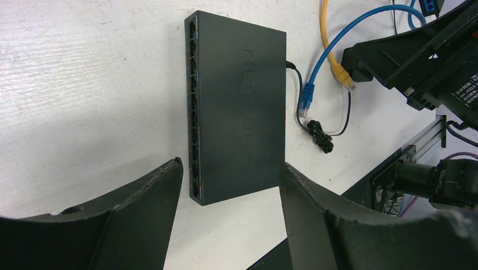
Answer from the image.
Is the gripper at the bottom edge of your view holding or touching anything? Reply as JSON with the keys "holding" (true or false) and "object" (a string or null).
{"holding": false, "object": null}

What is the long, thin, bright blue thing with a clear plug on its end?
It is a network cable.

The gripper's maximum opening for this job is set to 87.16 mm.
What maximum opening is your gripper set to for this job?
Your gripper's maximum opening is set to 87.16 mm.

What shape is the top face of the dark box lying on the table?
Its top face is rectangular.

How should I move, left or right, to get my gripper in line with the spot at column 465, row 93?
right

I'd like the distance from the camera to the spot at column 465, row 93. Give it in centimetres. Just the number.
24.1

